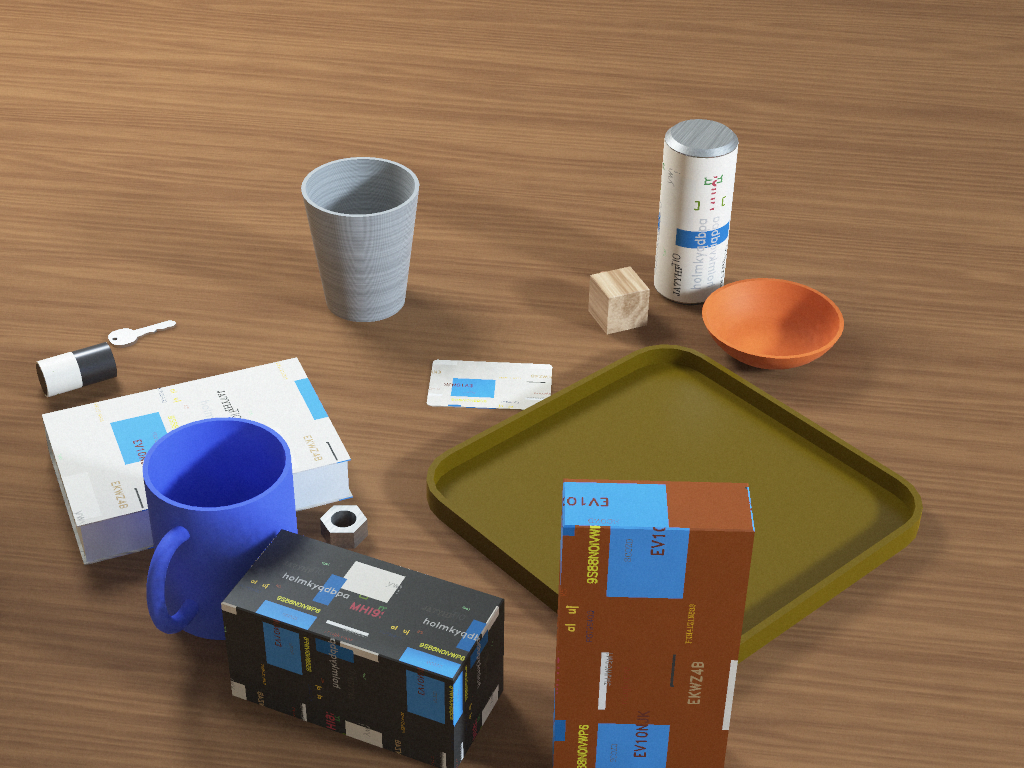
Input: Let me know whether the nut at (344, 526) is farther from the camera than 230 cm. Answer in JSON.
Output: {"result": false}
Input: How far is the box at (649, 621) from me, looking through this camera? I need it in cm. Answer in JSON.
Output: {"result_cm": 84.8}
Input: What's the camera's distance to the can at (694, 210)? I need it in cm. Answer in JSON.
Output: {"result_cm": 123.8}
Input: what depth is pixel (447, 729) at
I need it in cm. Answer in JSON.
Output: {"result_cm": 90.8}
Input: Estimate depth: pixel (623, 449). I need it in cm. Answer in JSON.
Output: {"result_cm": 114.8}
